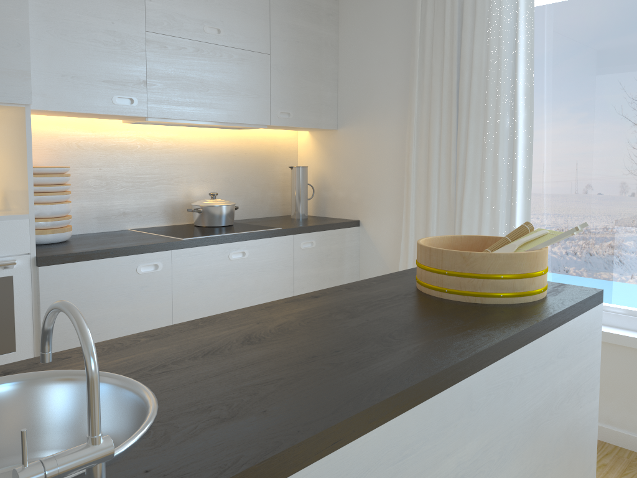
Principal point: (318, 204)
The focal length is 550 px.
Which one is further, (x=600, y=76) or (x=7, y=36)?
(x=600, y=76)

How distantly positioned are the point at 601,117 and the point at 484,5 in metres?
0.82

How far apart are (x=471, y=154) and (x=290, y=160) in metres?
1.44

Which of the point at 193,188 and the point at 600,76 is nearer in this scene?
the point at 600,76

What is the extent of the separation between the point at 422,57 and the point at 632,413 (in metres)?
2.10

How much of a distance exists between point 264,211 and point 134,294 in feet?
4.70

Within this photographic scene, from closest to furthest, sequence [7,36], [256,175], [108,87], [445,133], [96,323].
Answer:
[7,36] → [96,323] → [108,87] → [445,133] → [256,175]

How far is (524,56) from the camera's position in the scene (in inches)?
109

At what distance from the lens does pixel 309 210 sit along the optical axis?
3952 millimetres

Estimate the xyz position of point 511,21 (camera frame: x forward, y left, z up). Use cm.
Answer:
(281, -98, 93)

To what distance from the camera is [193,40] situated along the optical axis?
9.47ft

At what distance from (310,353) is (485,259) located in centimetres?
62

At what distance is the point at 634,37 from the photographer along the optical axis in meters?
2.54

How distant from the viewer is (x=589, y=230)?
2724 millimetres

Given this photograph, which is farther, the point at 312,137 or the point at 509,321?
the point at 312,137

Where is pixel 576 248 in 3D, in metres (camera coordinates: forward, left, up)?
(2.77, -1.30, -0.22)

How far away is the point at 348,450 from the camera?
0.82m

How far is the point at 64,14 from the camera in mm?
2410

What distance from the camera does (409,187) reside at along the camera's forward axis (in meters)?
3.25

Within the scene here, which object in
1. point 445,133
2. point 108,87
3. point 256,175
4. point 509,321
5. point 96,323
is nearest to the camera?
point 509,321

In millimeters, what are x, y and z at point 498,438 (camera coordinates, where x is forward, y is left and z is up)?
(1182, -387, -502)

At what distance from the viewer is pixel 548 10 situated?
2805 mm

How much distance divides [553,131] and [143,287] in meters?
2.17
